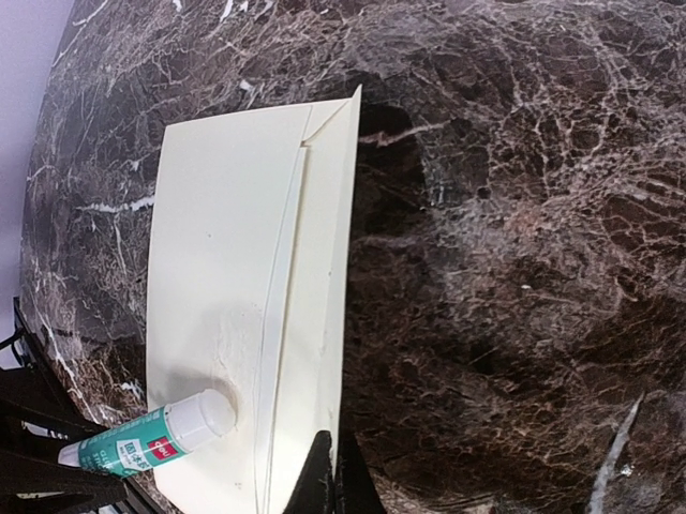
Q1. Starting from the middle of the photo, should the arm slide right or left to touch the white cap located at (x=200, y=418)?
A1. left

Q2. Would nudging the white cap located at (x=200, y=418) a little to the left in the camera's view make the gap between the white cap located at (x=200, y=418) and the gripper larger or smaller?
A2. larger

